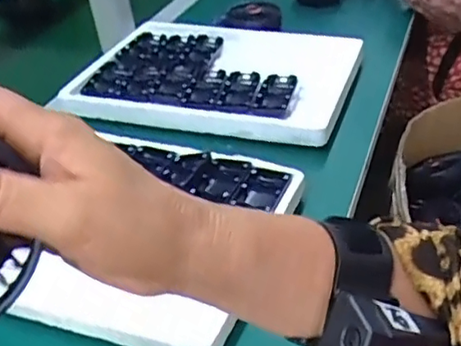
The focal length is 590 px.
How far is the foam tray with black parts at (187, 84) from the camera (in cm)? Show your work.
Edges: (73, 78), (344, 104)
Real size ≈ 36.5 cm
Size in pixels = √((344 − 73)² + (104 − 78)²) = 272 px
Distance = focal length × real size / size in pixels = 590 × 36.5 / 272 = 79.2 cm
